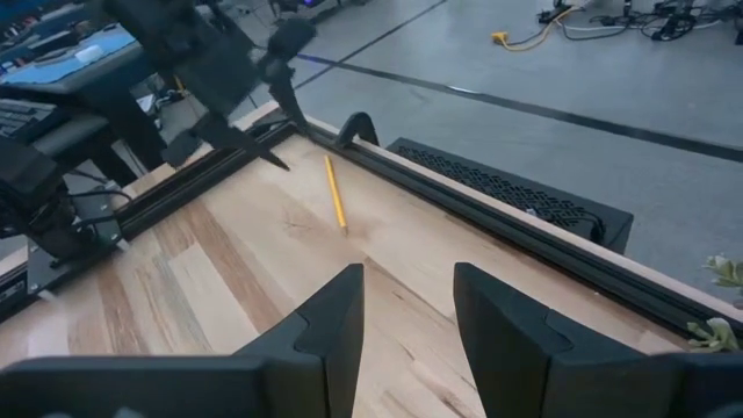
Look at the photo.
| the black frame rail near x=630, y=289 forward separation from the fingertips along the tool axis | 6.0 inches |
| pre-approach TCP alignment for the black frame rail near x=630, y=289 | 7.4 inches right, 4.0 inches down |
